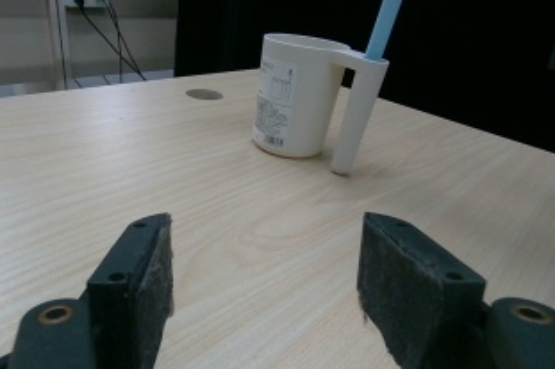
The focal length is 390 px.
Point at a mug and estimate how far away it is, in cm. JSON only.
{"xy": [306, 65], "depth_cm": 30.6}
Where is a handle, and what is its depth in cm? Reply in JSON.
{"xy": [368, 68], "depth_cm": 28.4}
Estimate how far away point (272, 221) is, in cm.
26.3
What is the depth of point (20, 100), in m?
0.402
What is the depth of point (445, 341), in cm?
7.0
